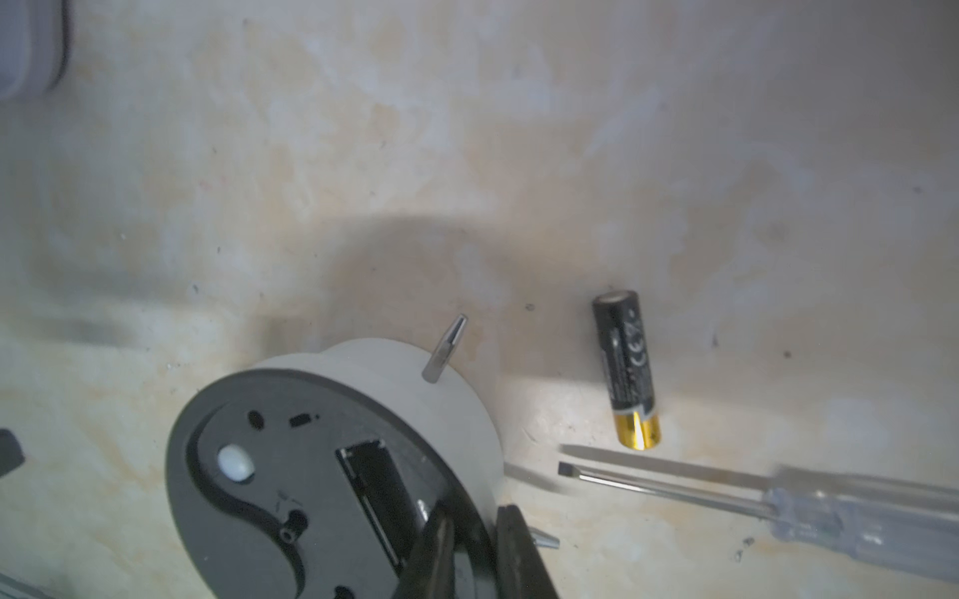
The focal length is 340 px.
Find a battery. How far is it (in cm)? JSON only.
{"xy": [617, 315], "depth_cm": 10.4}
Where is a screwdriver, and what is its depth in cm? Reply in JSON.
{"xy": [804, 502], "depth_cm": 11.3}
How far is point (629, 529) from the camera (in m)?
0.134
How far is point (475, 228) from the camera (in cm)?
11.9
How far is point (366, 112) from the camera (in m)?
0.118
